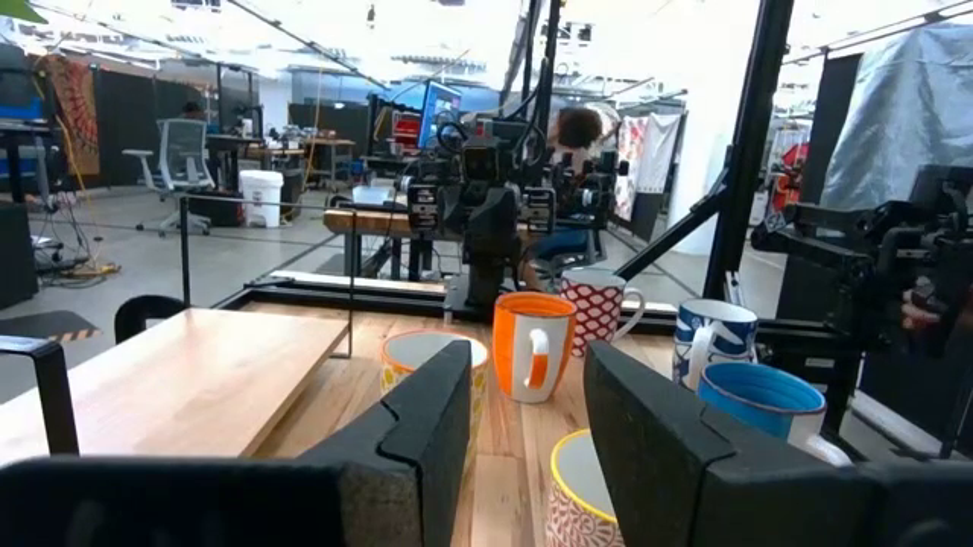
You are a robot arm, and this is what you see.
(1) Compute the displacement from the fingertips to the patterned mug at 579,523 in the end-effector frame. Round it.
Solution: 3 cm to the right, then 13 cm down, then 8 cm forward.
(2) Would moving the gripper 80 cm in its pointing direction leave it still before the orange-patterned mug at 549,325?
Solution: Nope.
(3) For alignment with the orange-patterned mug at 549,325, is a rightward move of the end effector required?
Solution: Yep.
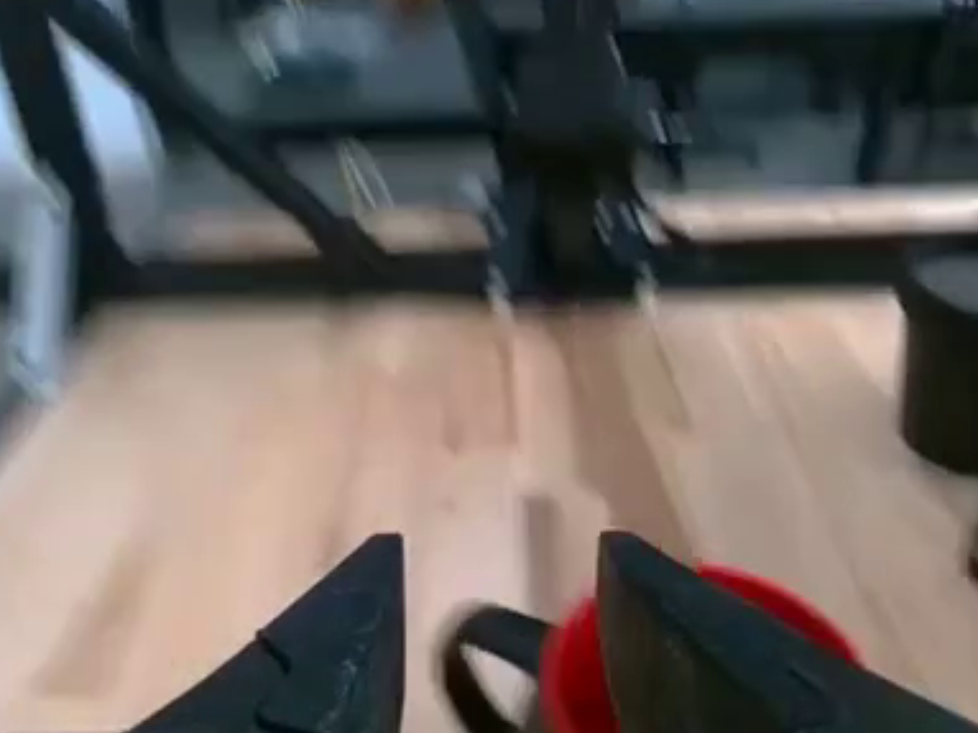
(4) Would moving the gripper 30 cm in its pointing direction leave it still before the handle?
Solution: Nope.
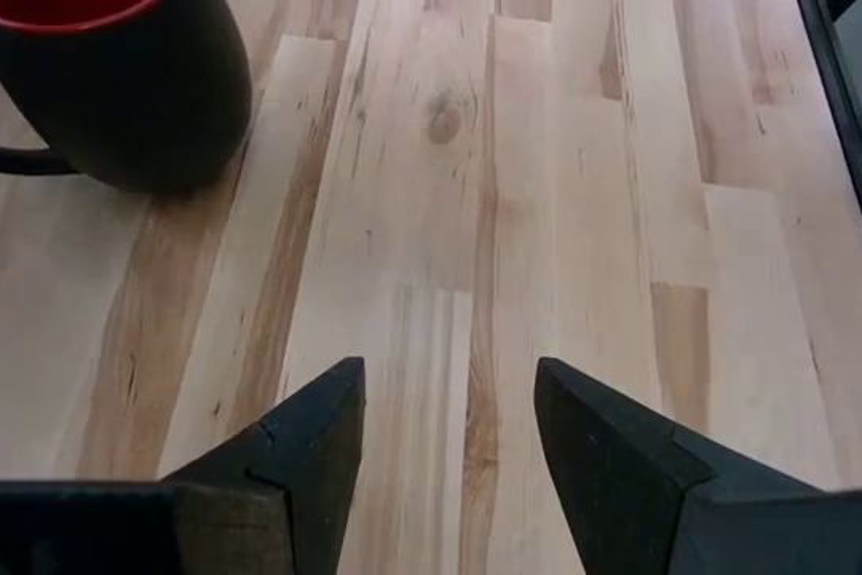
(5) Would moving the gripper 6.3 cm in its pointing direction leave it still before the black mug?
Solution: Yep.
